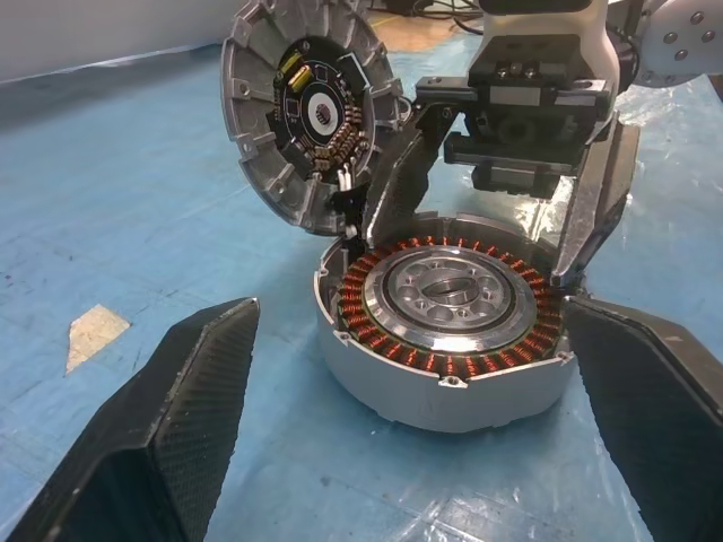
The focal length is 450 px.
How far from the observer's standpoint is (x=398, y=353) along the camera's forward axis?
132mm

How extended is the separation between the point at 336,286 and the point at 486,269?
5.5cm

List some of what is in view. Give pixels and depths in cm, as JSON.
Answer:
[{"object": "lid", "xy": [306, 107], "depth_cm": 15.8}, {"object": "shiny silver rotor", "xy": [458, 295], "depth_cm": 15.2}]

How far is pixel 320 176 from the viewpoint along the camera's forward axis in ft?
0.536

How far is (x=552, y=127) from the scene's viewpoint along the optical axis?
16.7cm

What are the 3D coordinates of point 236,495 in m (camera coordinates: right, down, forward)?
(-0.038, 0.067, 0.134)

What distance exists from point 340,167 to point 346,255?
0.110ft

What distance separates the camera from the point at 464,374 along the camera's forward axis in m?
0.126

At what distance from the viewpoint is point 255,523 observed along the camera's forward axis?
0.418 ft

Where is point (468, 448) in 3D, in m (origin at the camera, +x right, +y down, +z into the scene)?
(0.033, 0.056, 0.142)

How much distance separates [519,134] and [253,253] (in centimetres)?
14.0

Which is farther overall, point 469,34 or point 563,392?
point 469,34

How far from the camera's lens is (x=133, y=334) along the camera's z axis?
0.191 meters

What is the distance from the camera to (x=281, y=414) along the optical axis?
0.155 metres

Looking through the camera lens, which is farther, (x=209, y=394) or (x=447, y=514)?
(x=447, y=514)

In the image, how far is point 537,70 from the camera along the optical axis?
0.521 ft

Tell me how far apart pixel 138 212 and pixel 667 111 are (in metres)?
0.458

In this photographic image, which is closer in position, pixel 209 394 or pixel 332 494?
pixel 209 394
